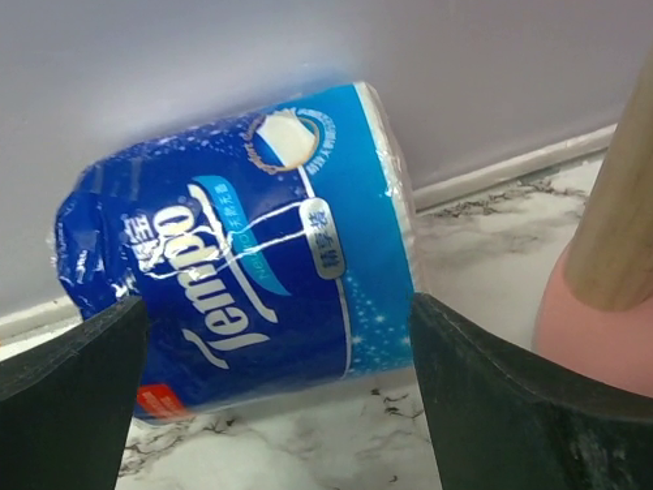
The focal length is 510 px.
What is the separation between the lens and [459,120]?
0.243 meters

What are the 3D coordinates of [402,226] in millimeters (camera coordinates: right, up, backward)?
(22, 5, -150)

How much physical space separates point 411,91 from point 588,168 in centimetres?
10.6

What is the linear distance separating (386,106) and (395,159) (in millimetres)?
81

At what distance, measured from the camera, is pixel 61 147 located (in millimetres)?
203

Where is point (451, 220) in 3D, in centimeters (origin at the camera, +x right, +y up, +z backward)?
(6.2, 1.2, -26.1)

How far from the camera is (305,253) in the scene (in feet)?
0.486

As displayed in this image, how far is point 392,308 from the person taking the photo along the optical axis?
158 mm

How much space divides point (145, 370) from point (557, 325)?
0.147 meters

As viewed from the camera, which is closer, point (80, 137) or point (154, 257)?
point (154, 257)

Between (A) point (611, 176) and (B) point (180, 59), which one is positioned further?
(B) point (180, 59)

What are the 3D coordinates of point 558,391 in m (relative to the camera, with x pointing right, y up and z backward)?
(0.035, -0.022, -0.080)

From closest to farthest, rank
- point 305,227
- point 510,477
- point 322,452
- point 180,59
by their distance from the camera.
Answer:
point 510,477 → point 305,227 → point 180,59 → point 322,452

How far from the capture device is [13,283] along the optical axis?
0.264 metres

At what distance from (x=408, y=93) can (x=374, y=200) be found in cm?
9.3

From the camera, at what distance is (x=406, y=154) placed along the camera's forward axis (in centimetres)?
25.3

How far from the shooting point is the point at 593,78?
0.796ft

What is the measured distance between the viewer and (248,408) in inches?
9.07

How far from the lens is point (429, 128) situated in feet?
0.796

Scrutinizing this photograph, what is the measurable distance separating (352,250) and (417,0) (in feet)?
0.335

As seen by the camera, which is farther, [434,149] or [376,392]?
[434,149]

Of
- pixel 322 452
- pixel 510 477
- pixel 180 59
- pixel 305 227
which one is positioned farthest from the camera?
pixel 322 452

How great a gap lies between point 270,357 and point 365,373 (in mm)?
37
